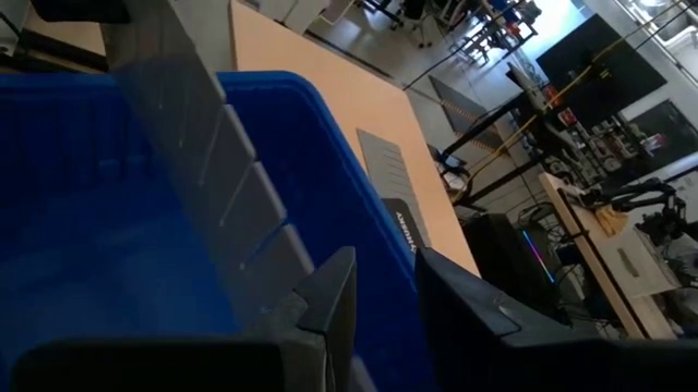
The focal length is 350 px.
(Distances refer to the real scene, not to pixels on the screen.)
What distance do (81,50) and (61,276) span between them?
1.272ft

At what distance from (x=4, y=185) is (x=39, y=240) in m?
0.072

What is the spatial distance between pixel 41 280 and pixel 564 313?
2200 mm

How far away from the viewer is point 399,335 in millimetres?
485

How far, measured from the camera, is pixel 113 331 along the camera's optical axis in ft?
1.384

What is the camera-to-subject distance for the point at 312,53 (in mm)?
1067

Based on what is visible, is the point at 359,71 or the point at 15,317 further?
the point at 359,71

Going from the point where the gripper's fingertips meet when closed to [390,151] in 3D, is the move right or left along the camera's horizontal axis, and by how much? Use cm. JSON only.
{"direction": "right", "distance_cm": 10.6}

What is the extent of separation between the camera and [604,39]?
1.995 metres

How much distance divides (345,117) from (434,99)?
9.747ft

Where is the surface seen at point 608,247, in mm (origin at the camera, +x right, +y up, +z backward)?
(1292, -249, -1773)

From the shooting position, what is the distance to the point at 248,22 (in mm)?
932

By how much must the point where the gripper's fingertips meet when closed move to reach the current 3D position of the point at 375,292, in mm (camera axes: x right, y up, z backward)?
(24, -116, -400)

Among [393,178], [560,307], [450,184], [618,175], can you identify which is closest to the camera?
[393,178]

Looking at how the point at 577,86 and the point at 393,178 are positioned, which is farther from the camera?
the point at 577,86

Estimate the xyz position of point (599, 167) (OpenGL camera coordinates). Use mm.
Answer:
(3424, 434, -4866)

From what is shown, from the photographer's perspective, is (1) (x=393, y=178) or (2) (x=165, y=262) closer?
(2) (x=165, y=262)

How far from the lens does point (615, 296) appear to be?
1698 mm

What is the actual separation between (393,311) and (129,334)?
0.334 metres

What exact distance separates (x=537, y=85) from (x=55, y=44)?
2585 mm

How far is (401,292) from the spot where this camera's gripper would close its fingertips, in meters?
0.387

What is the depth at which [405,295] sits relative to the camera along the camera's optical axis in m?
0.472

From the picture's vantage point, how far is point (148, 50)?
231 millimetres

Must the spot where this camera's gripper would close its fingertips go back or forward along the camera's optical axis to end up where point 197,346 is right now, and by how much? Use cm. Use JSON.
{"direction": "back", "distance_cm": 7.4}

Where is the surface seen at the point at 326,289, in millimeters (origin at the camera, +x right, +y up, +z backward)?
(-5, -19, -75)

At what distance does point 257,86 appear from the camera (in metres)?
0.478

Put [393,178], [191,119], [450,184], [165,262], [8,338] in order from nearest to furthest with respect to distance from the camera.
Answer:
[191,119]
[8,338]
[165,262]
[393,178]
[450,184]
